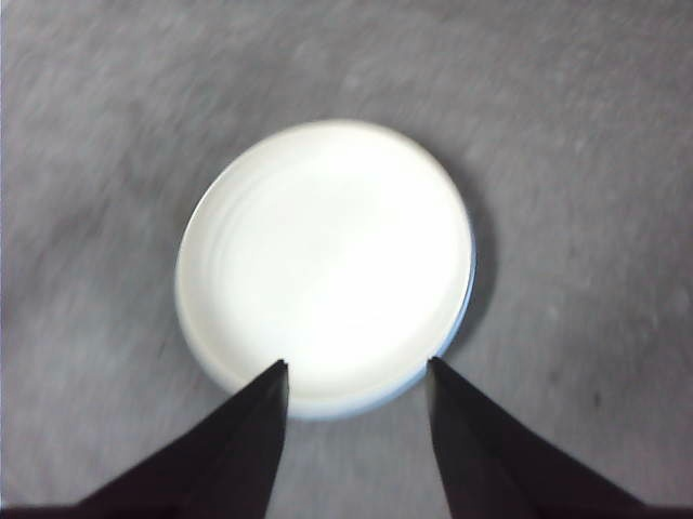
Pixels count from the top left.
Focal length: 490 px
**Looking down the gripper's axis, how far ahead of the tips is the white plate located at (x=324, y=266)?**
21.7 cm

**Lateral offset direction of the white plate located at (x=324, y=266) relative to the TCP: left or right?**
left

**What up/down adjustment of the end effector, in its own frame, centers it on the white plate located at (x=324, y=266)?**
down 5.9 cm

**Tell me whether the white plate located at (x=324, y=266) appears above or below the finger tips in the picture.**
above

